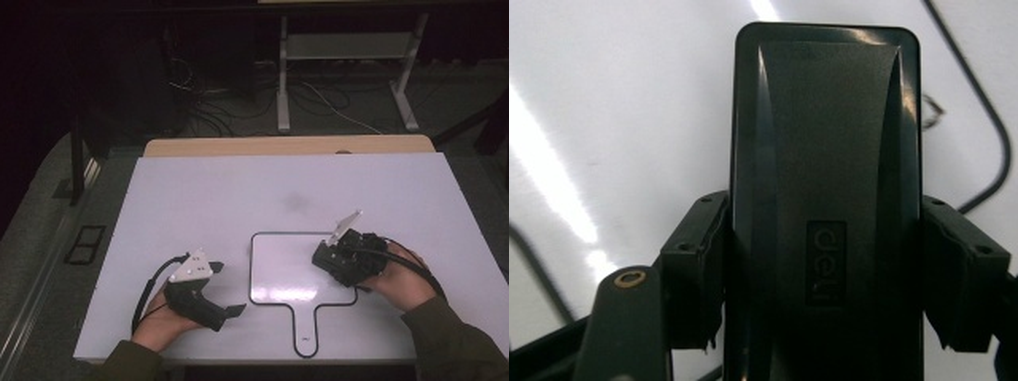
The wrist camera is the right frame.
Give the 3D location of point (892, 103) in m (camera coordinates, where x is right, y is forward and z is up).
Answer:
(0.030, 0.078, 0.020)

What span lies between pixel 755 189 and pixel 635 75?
0.220ft

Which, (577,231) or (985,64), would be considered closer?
(577,231)

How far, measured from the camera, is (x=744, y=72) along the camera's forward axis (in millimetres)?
82

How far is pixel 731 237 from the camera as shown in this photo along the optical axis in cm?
8.0

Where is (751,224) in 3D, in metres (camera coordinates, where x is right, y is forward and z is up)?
(-0.003, 0.077, -0.008)

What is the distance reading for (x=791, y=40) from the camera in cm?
8.2

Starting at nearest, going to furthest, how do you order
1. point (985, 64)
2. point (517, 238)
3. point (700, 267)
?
point (700, 267), point (517, 238), point (985, 64)

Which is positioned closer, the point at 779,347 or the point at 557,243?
the point at 779,347

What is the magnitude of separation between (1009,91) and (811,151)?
0.107 metres

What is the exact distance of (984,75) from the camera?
5.16 inches

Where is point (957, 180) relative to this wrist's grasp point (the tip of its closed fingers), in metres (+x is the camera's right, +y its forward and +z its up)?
(0.055, 0.010, 0.010)

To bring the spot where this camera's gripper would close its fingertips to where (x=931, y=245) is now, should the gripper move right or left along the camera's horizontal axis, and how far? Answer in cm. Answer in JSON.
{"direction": "right", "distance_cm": 2.2}

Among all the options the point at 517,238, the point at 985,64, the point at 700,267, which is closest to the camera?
the point at 700,267

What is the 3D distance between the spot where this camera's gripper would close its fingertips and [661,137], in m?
0.054

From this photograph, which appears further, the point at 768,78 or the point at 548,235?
the point at 548,235

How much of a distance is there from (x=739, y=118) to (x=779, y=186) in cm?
1.9

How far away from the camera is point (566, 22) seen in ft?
0.379

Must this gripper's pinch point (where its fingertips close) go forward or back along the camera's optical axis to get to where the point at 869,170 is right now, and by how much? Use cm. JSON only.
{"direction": "back", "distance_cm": 3.6}

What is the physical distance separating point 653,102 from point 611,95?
0.043 ft

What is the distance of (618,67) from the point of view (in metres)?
0.115

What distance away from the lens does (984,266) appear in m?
0.061

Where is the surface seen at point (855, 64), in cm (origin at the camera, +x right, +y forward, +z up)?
(2.2, 8.0, 3.0)

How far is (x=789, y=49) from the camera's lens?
0.268 feet

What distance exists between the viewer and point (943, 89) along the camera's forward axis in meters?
0.124

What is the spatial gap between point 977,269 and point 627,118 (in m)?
0.106
